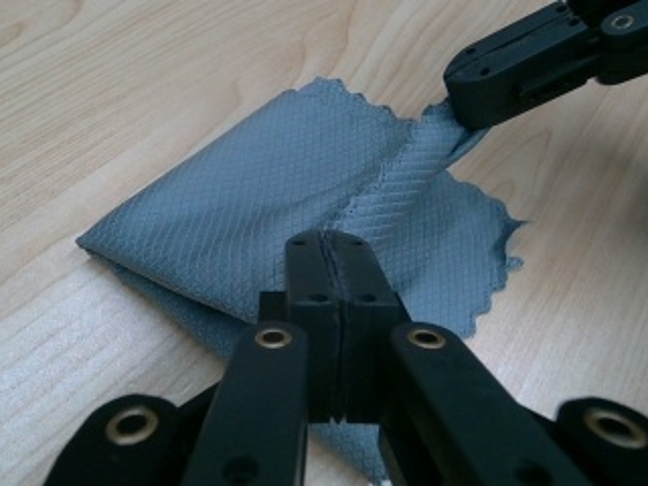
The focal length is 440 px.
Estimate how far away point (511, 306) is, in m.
0.173
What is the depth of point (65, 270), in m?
0.154
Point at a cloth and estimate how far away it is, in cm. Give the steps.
Position in the image: (256, 213)
Endpoints: (85, 233), (495, 198)
Apparent size = √((495 − 85)² + (233 − 198)²) = 411 px
True size ≈ 16.8 cm
Distance = focal length × true size / apparent size = 440 × 16.8 / 411 = 18.0 cm
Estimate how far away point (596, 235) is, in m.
0.199
